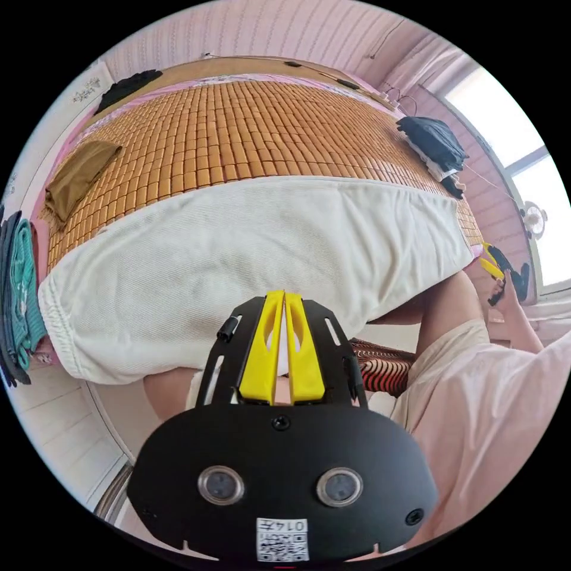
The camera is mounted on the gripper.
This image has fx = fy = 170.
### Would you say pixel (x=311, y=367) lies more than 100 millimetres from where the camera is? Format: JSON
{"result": false}

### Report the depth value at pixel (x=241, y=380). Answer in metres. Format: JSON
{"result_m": 0.063}

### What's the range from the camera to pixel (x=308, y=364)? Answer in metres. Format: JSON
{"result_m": 0.071}

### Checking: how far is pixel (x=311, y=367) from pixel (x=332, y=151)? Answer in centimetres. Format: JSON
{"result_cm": 46.7}

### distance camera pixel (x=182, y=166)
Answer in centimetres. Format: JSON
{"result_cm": 23.2}

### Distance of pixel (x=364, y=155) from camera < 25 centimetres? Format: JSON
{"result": false}

